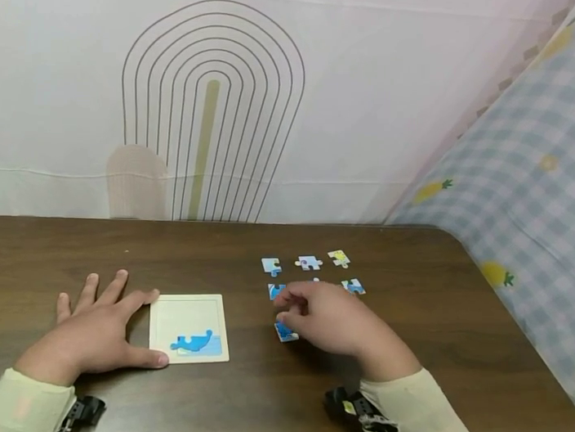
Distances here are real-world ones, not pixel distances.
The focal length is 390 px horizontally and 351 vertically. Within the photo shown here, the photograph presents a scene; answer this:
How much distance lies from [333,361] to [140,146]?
1.450ft

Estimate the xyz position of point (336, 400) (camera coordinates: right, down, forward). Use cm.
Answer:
(5.6, 24.5, 50.8)

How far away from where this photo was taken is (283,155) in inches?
24.40

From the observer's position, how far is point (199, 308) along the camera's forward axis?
1.929 ft

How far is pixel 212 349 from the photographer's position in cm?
55.1

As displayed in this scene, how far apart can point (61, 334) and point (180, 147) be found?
320 mm

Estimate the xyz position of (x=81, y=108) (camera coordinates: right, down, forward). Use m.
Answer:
(-0.272, -0.158, 0.473)

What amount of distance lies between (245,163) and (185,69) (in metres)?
0.20

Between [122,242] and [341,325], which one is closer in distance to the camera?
[341,325]

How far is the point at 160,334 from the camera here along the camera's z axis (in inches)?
21.38

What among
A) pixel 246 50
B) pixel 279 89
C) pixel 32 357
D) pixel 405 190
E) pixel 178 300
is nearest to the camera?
pixel 32 357

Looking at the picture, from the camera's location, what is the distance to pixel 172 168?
594 millimetres

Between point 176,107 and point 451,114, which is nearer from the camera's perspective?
point 176,107

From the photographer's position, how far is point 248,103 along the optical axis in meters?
0.53

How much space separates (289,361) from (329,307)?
0.14m

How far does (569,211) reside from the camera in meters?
0.68

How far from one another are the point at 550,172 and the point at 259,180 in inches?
18.15

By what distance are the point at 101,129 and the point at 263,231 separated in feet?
1.17

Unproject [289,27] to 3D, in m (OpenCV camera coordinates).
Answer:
(0.003, -0.244, 0.449)

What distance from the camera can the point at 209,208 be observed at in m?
0.70

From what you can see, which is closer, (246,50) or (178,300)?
(246,50)

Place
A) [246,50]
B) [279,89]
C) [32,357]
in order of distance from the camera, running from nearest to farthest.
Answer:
[32,357], [246,50], [279,89]

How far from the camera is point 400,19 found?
478 millimetres
